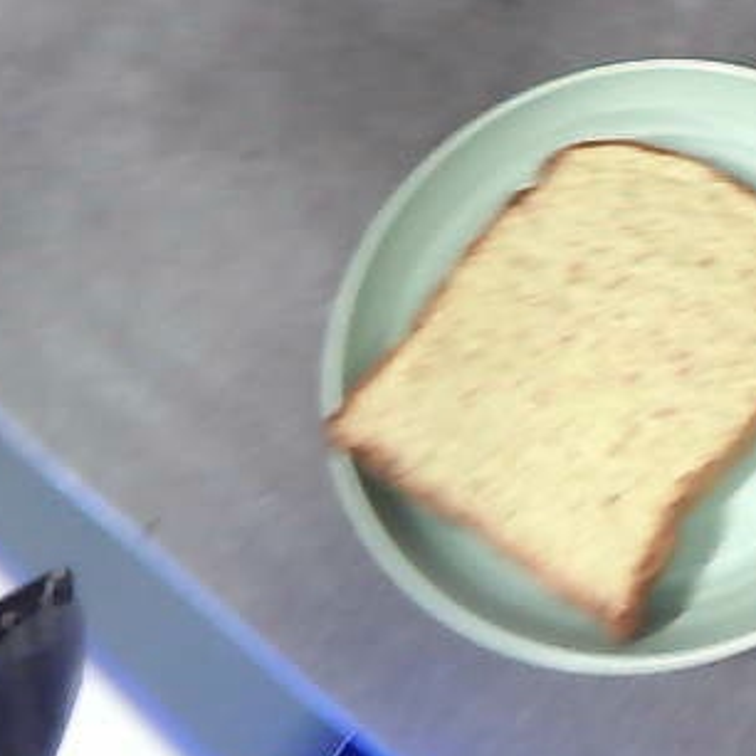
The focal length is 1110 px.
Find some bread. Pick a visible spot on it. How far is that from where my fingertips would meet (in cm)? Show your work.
Where the fingertips would meet: at (456, 599), depth ≈ 13.4 cm
Bread: at (599, 352), depth ≈ 34.1 cm
Forward = object depth - fingertip depth = 34.1 - 13.4 = 20.7 cm
Right of the fingertips ≈ 4.4 cm
Down from the fingertips ≈ -3.6 cm
Distance = √(forward² + right² + down²) = √(20.7² + 4.4² + (-3.6)²) = 21.5 cm
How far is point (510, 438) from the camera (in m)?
0.34
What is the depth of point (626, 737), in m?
0.33
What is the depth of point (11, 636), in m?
0.11
